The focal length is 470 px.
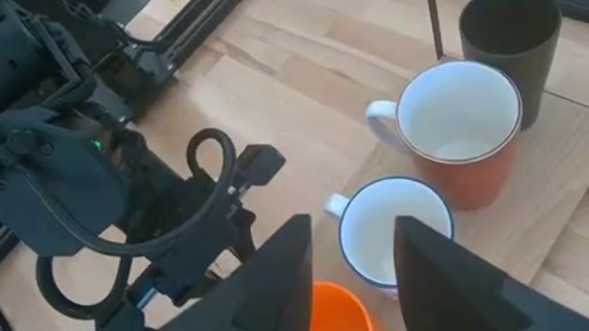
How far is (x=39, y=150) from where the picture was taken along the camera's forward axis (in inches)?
9.70

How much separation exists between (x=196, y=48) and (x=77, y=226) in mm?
569

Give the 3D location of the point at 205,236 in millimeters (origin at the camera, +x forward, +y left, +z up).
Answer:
(313, 58, -47)

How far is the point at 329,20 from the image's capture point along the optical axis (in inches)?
27.09

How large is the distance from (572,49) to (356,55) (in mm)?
265

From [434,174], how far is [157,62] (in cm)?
53.0

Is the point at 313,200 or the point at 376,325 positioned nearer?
the point at 376,325

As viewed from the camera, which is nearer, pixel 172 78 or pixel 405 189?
pixel 405 189

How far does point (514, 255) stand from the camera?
405 mm

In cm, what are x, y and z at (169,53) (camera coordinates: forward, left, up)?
(76.9, 20.3, 18.2)

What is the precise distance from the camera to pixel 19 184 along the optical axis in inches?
9.72

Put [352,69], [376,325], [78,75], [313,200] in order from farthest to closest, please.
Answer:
[352,69]
[313,200]
[376,325]
[78,75]

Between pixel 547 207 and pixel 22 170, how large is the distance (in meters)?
0.407

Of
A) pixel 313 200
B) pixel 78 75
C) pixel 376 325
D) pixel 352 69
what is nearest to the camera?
pixel 78 75

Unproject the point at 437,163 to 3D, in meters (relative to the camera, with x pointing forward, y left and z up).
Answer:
(0.347, -0.108, 0.002)

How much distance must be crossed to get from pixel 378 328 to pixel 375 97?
31.0 cm

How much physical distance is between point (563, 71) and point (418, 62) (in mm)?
169

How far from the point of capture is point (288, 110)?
0.638 meters

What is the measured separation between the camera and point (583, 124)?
0.434 m

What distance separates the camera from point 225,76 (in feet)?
2.347

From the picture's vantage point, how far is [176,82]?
0.751 m

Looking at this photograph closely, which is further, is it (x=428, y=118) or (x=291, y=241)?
(x=428, y=118)

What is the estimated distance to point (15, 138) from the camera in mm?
241
